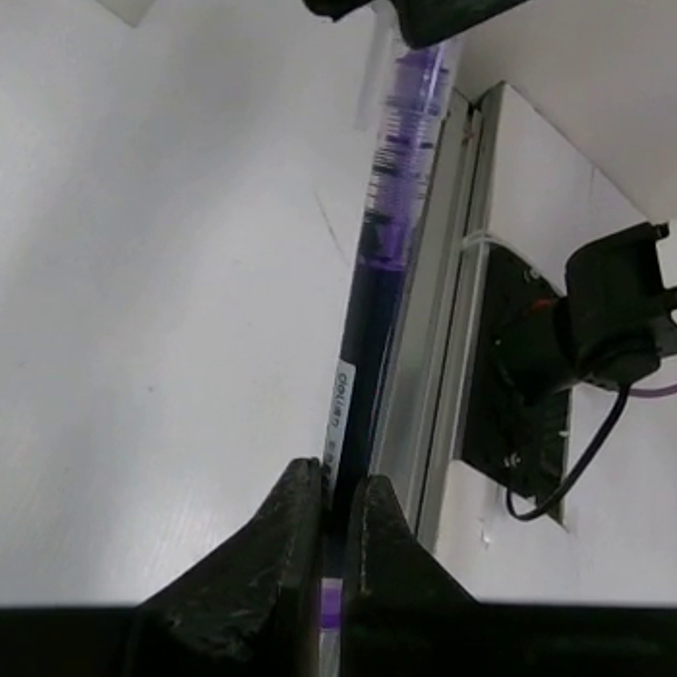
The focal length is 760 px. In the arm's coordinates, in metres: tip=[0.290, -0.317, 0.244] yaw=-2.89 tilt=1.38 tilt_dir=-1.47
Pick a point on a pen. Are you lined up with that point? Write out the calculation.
Pen: pixel (372, 300)
Going straight down, the gripper lands at: (15, 628)
Gap right in the image ≈ -0.012 m, after correcting for the viewing angle (in raw pixels, the point is right of the landing spot)
Gap up in the image ≈ 0.025 m
Image right, in the arm's axes = (cos(yaw), sin(yaw)) = (cos(-2.89), sin(-2.89)) = (-0.969, -0.249)
Image up, in the arm's axes = (-sin(yaw), cos(yaw)) = (0.249, -0.969)
Move = gap right × image right + gap up × image up = -0.012 × (-0.969, -0.249) + 0.025 × (0.249, -0.969) = (0.018, -0.021) m
Goal = tip + move = (0.290, -0.317) + (0.018, -0.021) = (0.308, -0.338) m
Length of the move = √(0.018² + (-0.021)²) = 0.028 m
Lined up (within 0.02 m)? 0.028 ≥ 0.02, so no
